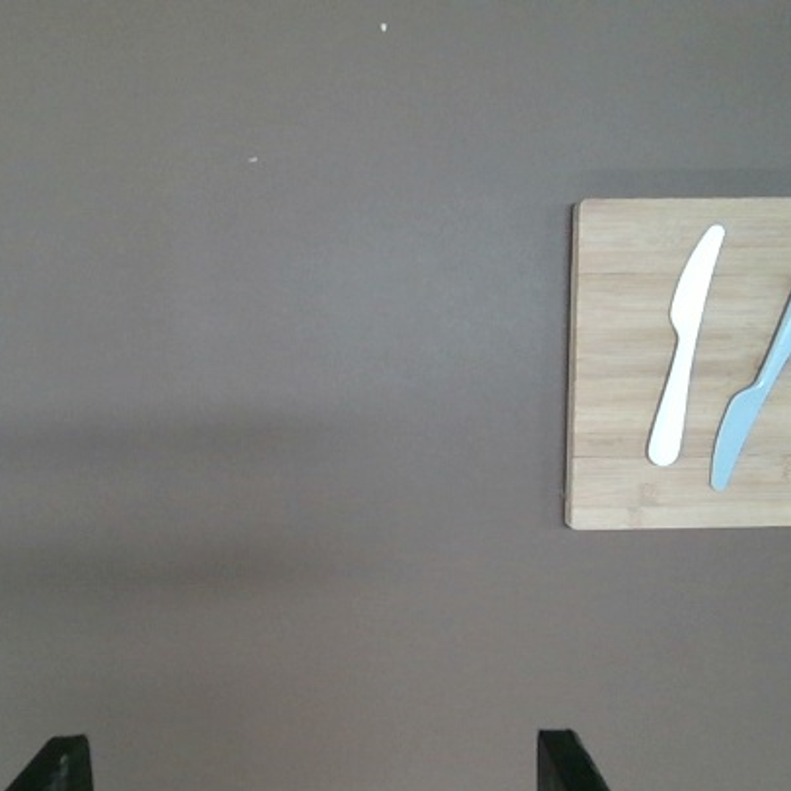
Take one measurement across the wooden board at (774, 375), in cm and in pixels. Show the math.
Actual size: about 23.8 cm
Edges: (774, 199), (774, 525)
Apparent size = 525 - 199 = 326 px
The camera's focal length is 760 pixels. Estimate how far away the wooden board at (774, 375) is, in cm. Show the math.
Distance = focal length * actual size / apparent size = 760 * 23.8 / 326 = 55.5 cm
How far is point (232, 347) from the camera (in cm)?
54.8
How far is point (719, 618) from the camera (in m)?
0.59
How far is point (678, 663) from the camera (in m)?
0.59
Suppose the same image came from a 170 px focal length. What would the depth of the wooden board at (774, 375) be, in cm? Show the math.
Distance = focal length * actual size / apparent size = 170 * 23.8 / 326 = 12.4 cm
